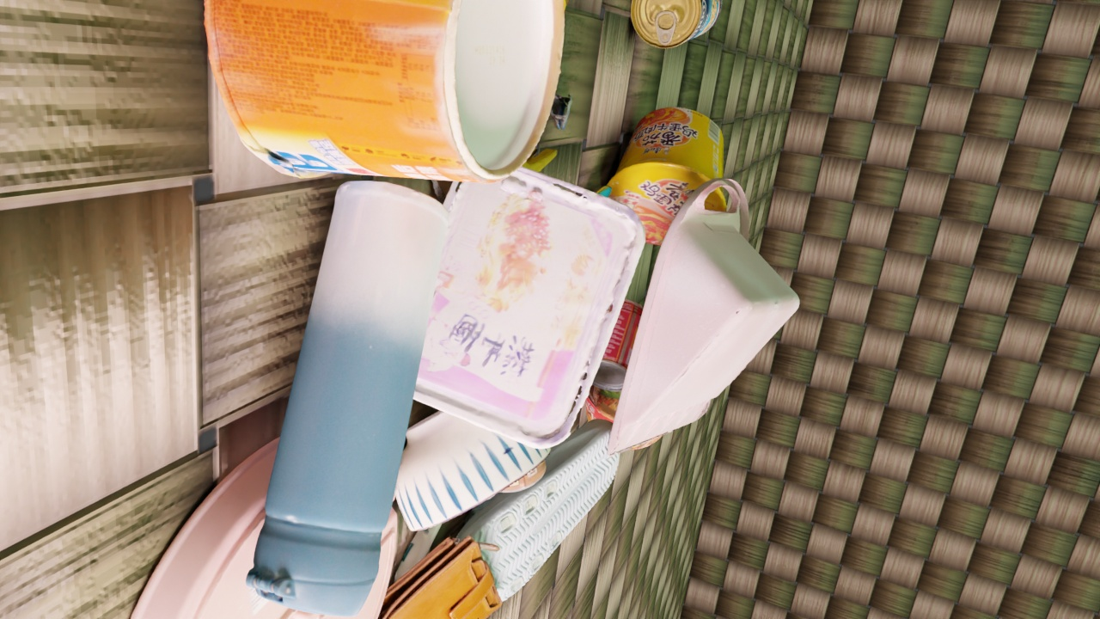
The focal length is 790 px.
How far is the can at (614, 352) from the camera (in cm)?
92.9
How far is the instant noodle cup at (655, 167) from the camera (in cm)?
91.1
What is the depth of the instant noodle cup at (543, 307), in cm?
54.7
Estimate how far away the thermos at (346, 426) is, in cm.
41.6
